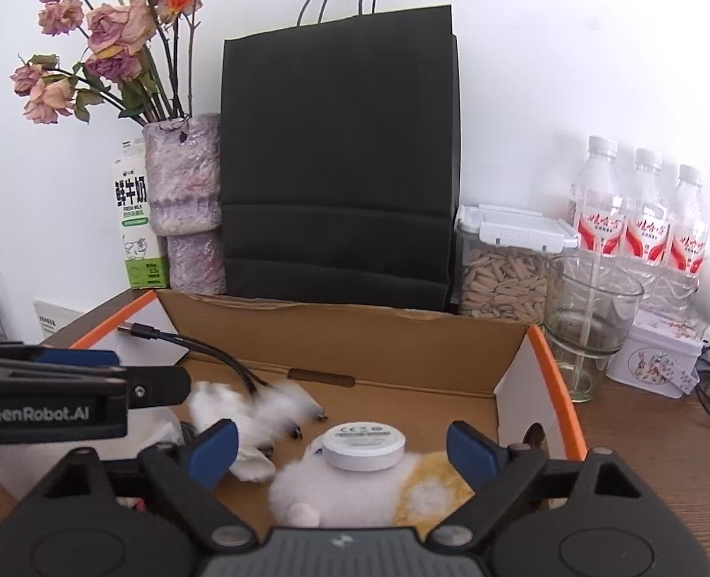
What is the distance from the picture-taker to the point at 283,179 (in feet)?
1.243

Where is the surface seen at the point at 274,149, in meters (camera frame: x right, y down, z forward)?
(-0.082, -0.147, 0.371)

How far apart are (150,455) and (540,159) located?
450mm

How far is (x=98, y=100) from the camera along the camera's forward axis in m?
0.369

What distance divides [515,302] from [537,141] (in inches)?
7.77

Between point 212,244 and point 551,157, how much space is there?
432mm

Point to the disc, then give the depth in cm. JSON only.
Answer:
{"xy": [362, 444], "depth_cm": 16.7}

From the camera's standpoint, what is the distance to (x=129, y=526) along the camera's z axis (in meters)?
0.047

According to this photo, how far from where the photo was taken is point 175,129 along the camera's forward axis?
0.383 m

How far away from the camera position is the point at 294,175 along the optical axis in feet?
1.225

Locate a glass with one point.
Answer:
(590, 319)

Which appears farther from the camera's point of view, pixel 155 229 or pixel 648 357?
pixel 155 229

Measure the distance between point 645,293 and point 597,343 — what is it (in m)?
0.169

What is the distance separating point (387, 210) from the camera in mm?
351

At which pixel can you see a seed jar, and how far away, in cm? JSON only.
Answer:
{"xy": [504, 284], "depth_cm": 33.8}

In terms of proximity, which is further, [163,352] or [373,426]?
[163,352]

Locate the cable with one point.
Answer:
[181,342]

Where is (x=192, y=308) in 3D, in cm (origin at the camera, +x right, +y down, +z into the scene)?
(-14.7, 1.5, 32.0)

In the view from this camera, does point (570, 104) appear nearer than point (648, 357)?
No

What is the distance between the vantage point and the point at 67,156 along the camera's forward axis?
0.634 m

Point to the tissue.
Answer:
(221, 401)

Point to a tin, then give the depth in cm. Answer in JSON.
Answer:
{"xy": [656, 360], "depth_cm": 27.5}

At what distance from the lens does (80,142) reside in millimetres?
604
